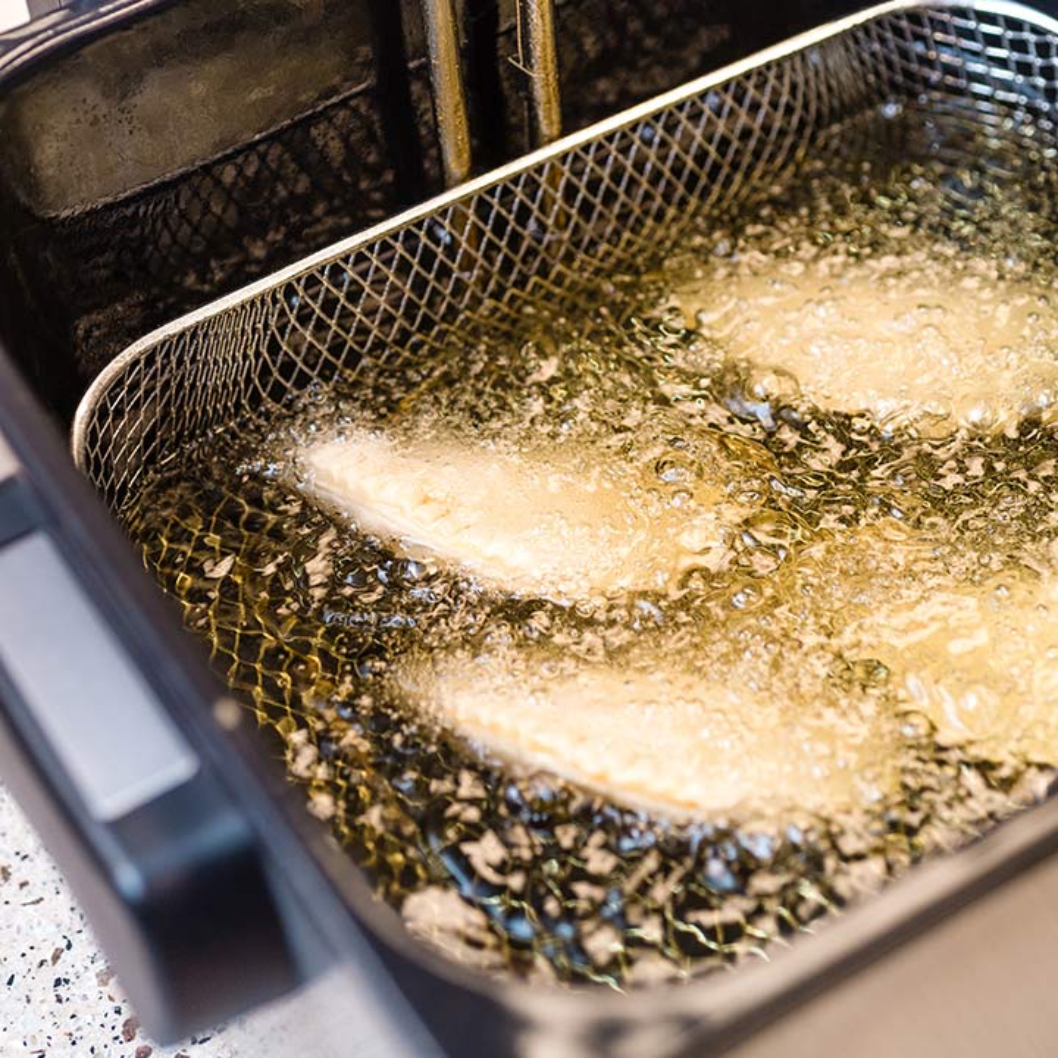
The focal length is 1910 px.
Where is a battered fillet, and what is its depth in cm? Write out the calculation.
Position in the image: (667, 732)
Endpoints: (407, 688), (892, 772)
Span in the image = √((892 − 407)² + (772 − 688)²) = 492 px
True span ≈ 11.0 cm
Depth = focal length × true span / span in the image = 1910 × 11.0 / 492 = 42.7 cm
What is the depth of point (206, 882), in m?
0.337
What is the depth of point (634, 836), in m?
0.412
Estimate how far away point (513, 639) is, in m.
0.453
